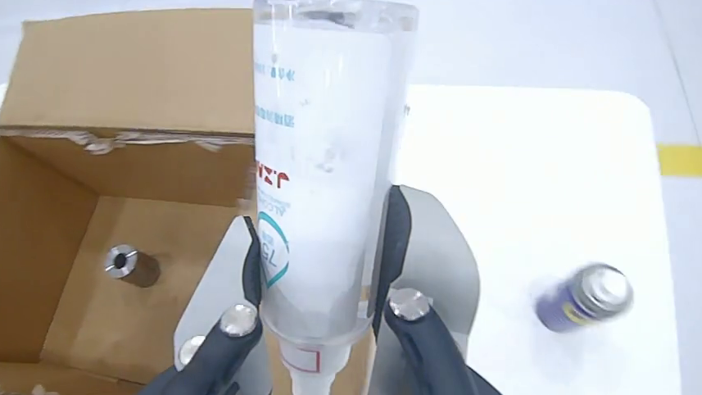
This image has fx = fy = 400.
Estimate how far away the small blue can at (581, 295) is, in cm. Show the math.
Physical size ≈ 3.7 cm
Endpoints: (572, 275), (593, 322)
Size in pixels = √((593 - 572)² + (322 - 275)²) = 51 px
Distance = focal length × physical size / size in pixels = 400 × 3.7 / 51 = 29.0 cm
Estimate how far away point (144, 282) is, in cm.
44.3
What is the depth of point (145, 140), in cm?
35.1
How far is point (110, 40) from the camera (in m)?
0.376
